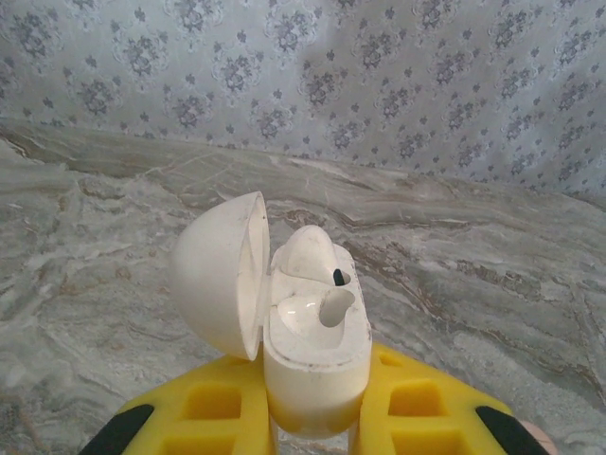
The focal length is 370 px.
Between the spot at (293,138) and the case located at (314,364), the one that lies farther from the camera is the spot at (293,138).
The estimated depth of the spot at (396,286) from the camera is 42.1 centimeters.
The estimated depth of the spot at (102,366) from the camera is 28.3 centimeters.
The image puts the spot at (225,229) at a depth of 7.1 centimeters.
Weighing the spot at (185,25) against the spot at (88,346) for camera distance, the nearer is the spot at (88,346).
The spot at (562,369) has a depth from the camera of 39.5 centimeters.
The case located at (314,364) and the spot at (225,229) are 2.9 centimeters apart.
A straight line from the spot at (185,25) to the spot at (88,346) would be 36.7 centimeters long.
